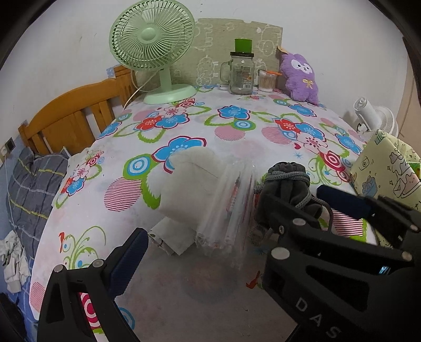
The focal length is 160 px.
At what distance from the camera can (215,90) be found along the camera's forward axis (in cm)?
48.4

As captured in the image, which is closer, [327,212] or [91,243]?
[91,243]

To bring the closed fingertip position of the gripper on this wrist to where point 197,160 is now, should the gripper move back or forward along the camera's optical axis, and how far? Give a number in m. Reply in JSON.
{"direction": "forward", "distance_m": 0.028}

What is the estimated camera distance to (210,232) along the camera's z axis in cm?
10.3

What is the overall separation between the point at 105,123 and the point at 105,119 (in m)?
0.02

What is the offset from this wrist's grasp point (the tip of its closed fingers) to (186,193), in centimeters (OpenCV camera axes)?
(-2.1, -2.7, 0.3)

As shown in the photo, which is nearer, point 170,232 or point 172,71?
point 170,232

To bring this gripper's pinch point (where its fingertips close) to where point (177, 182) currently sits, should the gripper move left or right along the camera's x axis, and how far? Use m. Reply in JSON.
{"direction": "left", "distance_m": 0.029}

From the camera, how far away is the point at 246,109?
35.7 cm

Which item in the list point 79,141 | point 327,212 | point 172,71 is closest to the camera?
point 327,212

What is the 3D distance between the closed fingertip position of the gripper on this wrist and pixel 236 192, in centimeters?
3.4

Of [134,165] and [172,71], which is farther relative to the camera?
[172,71]

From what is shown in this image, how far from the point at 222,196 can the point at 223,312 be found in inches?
3.88

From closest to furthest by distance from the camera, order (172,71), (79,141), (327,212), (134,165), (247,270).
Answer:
(247,270) < (327,212) < (134,165) < (172,71) < (79,141)

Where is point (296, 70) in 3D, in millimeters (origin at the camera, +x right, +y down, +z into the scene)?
(292, -395, 403)

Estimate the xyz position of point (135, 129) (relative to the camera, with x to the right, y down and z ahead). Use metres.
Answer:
(-0.166, -0.119, 0.310)

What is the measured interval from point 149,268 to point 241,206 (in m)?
0.10

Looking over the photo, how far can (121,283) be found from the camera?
0.07 m

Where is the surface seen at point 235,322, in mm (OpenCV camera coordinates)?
(19, 111, 94)

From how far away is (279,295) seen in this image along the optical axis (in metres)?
0.05

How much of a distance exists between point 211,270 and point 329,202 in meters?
0.12

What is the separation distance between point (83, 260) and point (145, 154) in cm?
18.2

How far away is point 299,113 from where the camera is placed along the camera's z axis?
36.2 cm

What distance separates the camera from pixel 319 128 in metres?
0.31

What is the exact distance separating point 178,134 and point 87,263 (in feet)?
0.81

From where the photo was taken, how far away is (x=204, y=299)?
0.11 metres

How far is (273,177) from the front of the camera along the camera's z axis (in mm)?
130
